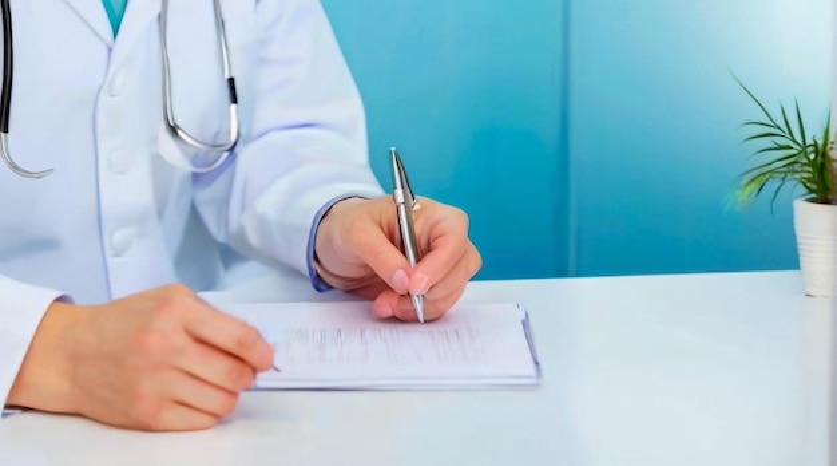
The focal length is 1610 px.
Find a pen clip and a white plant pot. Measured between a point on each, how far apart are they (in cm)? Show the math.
Pen clip: at (401, 180), depth ≈ 130.0 cm
White plant pot: at (816, 245), depth ≈ 143.5 cm
Difference in the image plane ≈ 37.1 cm
Depth difference = 143.5 − 130.0 = 13.5 cm
Distance = √(difference in the image plane² + depth difference²) = √(37.1² + 13.5²) = 39.5 cm
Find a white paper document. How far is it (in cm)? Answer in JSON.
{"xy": [392, 347], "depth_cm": 121.5}
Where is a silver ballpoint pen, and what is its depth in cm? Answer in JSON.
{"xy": [407, 220], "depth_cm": 129.1}
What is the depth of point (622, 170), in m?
1.900
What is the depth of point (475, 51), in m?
1.835
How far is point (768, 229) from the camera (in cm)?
189.2
